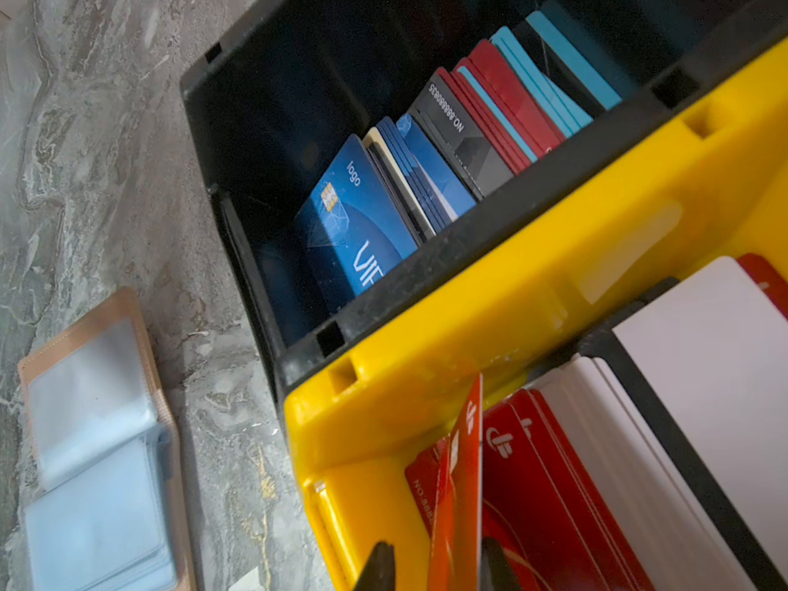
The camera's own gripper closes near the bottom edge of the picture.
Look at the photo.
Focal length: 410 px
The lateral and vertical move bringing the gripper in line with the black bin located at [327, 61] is 3.7 centimeters to the left and 10.1 centimeters up.
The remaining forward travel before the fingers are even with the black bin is 11.7 centimeters.
